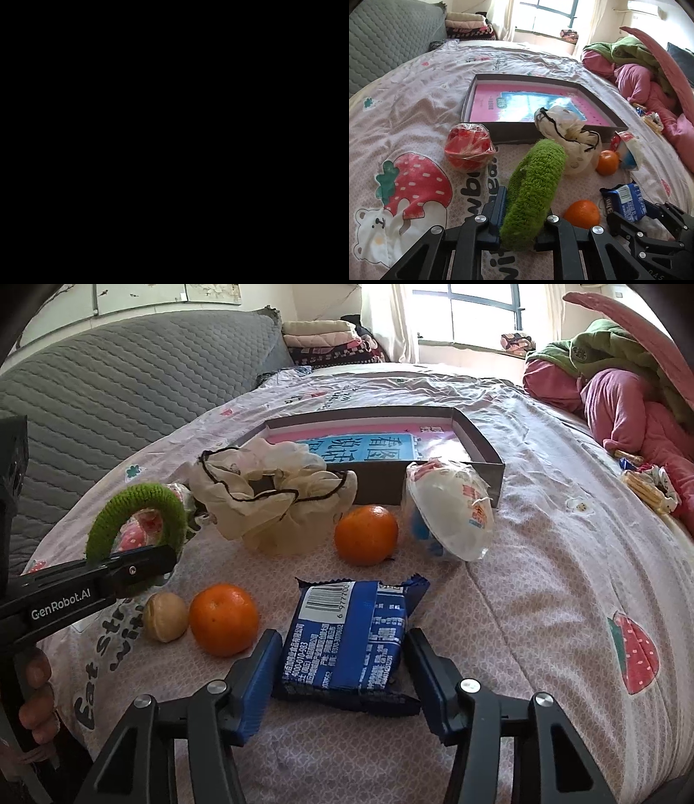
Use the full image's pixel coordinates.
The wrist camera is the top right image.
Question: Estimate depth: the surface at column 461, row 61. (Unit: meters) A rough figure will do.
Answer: Approximately 0.50m.

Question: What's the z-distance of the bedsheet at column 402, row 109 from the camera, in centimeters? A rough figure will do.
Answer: 22cm from the camera.

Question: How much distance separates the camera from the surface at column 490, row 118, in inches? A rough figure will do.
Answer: That's 9in.

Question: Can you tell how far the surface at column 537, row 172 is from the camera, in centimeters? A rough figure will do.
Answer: Maybe 7cm.

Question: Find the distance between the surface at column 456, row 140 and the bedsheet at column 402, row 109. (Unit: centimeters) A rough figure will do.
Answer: Just about 23cm.

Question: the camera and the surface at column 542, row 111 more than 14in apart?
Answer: nope

